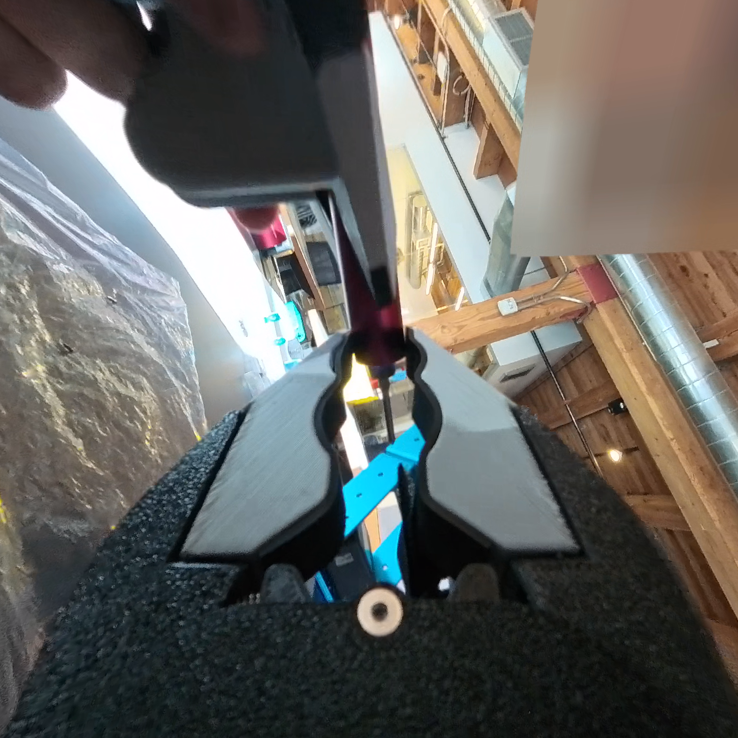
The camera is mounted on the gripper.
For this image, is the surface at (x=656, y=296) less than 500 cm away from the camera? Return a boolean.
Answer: true
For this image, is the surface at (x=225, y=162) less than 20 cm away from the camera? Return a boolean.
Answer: true
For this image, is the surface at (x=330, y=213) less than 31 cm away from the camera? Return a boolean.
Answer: true
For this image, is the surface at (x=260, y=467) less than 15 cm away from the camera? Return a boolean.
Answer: true
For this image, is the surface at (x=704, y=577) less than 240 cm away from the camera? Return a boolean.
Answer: false
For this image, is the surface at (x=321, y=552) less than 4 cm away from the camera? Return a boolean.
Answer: false
